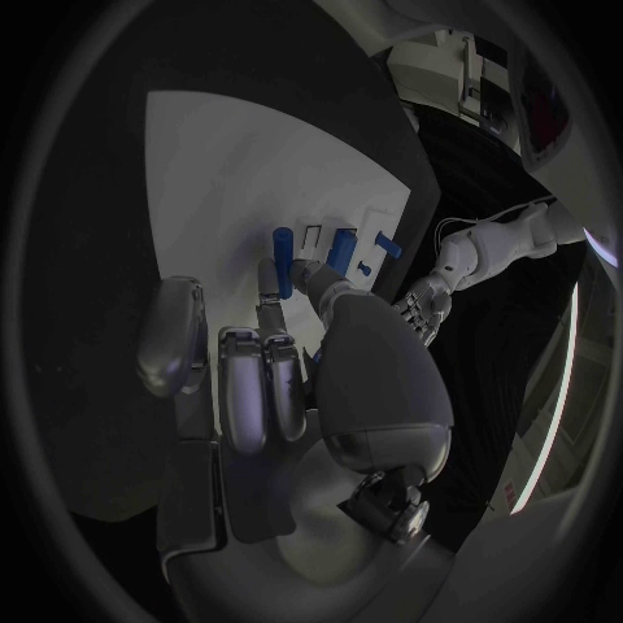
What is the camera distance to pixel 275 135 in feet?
0.32

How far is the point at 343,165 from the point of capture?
6.04 inches

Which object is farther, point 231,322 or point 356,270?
point 356,270

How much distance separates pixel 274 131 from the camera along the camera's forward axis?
3.77 inches

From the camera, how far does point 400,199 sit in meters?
0.28

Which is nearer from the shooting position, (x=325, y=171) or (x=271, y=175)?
(x=271, y=175)

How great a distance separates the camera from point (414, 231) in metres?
0.46

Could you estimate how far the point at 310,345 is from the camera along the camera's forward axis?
0.31 m

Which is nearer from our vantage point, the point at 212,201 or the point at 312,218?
the point at 212,201

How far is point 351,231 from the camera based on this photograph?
185 millimetres

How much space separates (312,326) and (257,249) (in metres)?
0.15

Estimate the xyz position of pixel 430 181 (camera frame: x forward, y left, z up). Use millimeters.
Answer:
(363, -341, 289)

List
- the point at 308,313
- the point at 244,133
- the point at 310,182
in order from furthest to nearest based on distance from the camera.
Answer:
the point at 308,313 > the point at 310,182 > the point at 244,133

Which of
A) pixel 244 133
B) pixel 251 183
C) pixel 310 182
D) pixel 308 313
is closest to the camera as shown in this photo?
pixel 244 133

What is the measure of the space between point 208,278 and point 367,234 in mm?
222

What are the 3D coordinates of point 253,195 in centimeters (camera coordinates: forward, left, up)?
(11.2, 3.9, 6.7)

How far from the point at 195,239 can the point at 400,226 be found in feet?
1.30

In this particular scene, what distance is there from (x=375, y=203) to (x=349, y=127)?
0.365 ft

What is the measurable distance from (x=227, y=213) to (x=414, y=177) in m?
0.37

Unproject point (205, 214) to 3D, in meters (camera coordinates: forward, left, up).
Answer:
(0.095, 0.065, 0.050)

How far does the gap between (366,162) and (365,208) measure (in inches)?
2.06

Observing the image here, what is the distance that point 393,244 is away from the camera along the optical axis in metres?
0.25

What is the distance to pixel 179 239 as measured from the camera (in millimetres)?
89
